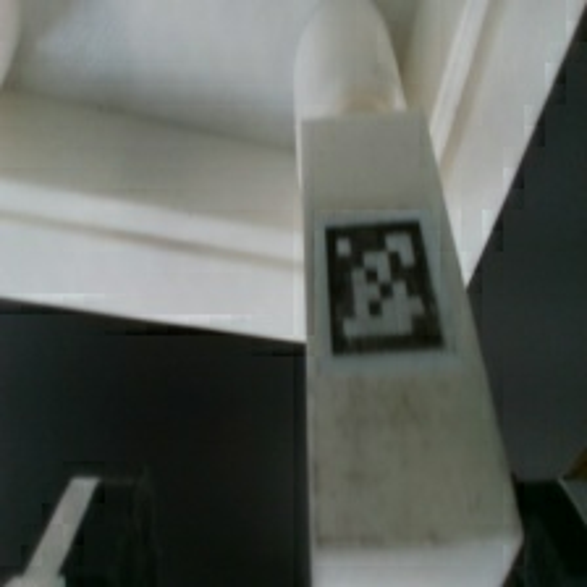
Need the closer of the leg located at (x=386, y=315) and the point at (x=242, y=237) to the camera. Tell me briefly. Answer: Looks like the leg located at (x=386, y=315).
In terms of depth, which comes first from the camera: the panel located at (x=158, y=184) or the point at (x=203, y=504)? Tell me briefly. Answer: Going with the panel located at (x=158, y=184).
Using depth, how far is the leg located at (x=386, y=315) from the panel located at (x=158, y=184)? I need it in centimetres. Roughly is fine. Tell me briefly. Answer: approx 8 cm
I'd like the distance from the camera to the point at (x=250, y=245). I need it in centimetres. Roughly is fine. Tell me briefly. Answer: Maybe 13 cm.
